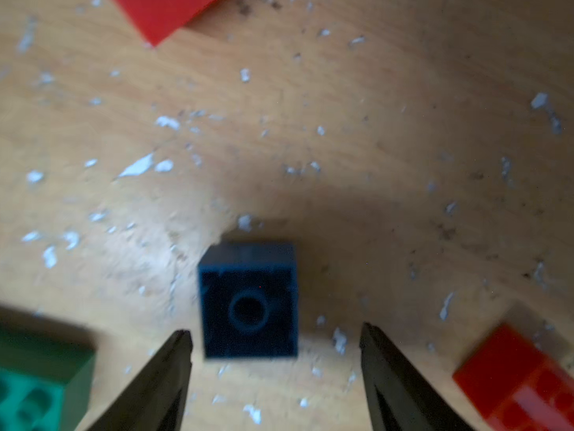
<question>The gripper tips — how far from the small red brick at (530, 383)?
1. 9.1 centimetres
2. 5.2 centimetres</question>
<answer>1.</answer>
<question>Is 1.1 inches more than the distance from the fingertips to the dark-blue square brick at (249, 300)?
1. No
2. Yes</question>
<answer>2.</answer>
